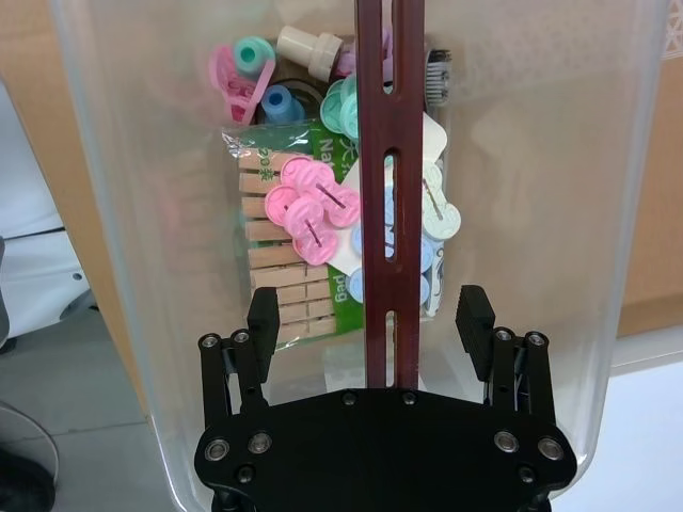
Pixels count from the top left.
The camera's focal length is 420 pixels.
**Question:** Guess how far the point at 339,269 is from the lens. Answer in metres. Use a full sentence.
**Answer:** From the lens, the point at 339,269 is about 0.273 metres away.

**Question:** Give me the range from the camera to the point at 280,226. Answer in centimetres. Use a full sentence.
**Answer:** In camera coordinates, the point at 280,226 has a depth of 26.3 centimetres.

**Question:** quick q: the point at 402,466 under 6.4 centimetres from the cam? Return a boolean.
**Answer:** False

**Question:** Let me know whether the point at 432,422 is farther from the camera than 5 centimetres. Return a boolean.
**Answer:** True

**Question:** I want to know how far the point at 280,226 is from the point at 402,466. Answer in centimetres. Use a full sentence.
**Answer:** The distance of the point at 280,226 from the point at 402,466 is about 18.2 centimetres.

